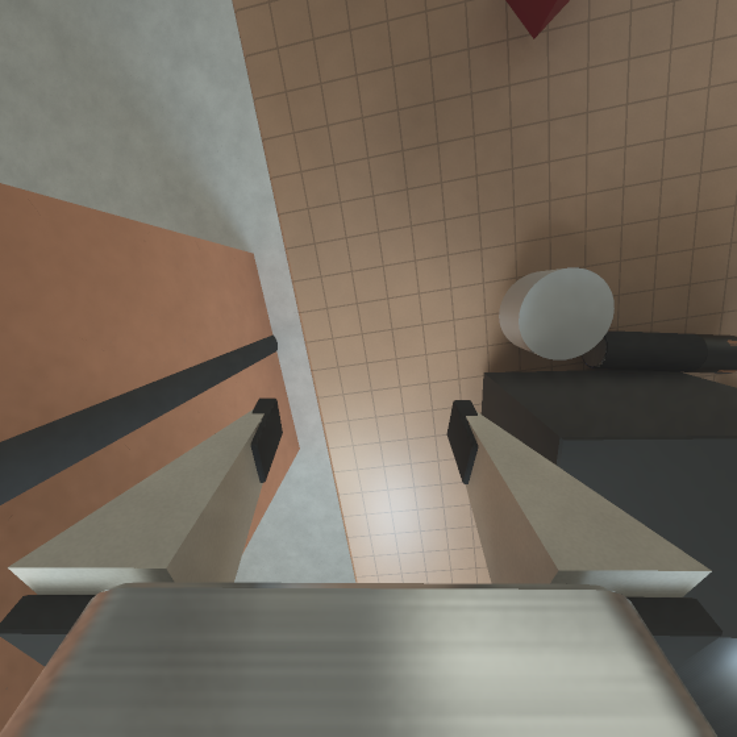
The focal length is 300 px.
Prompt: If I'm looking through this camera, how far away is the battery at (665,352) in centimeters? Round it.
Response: 15

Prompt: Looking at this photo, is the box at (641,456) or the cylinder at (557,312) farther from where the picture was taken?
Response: cylinder

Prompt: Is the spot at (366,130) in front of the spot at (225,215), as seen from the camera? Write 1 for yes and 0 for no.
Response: 1

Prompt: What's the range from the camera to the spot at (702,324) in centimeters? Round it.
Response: 17

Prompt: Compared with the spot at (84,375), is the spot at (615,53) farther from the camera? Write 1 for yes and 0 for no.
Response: 0

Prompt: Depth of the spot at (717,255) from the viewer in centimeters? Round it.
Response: 16

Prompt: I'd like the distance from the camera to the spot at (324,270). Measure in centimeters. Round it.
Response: 17

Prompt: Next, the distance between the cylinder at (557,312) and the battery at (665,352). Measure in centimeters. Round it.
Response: 6

